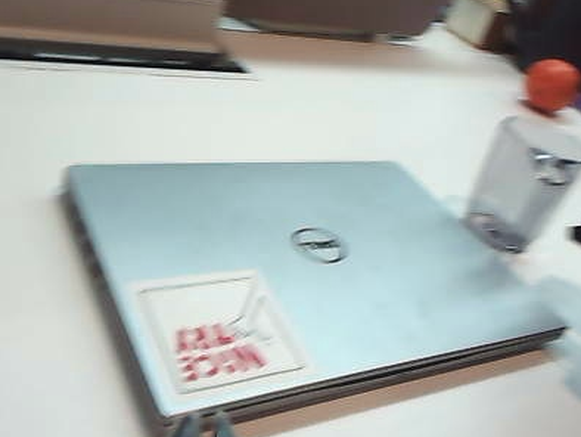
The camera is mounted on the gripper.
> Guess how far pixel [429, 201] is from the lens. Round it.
The depth of pixel [429, 201] is 61 centimeters.
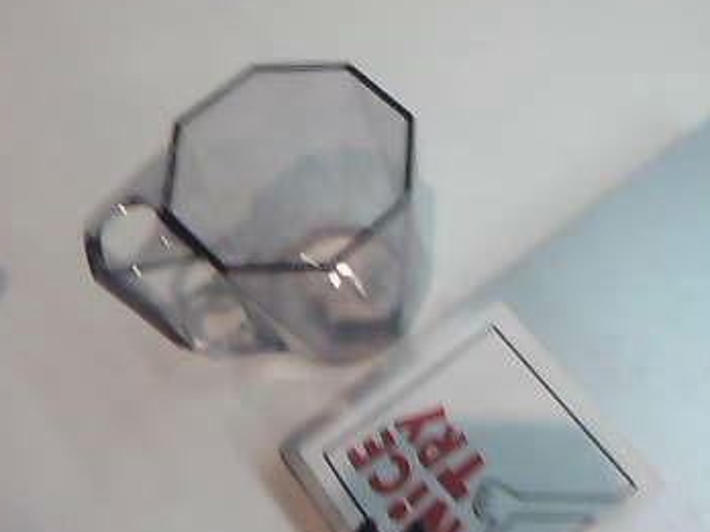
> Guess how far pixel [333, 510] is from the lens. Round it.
The depth of pixel [333, 510] is 33 centimeters.
